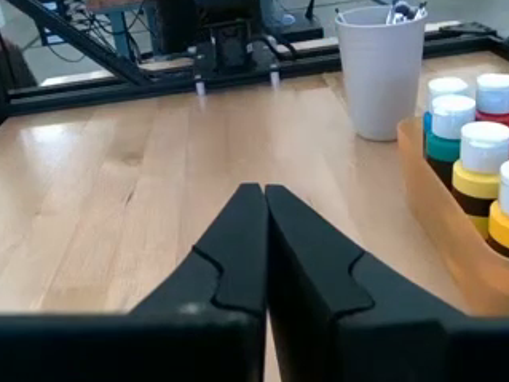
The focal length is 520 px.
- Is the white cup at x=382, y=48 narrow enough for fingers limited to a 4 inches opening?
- yep
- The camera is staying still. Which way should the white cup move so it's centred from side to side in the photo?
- left
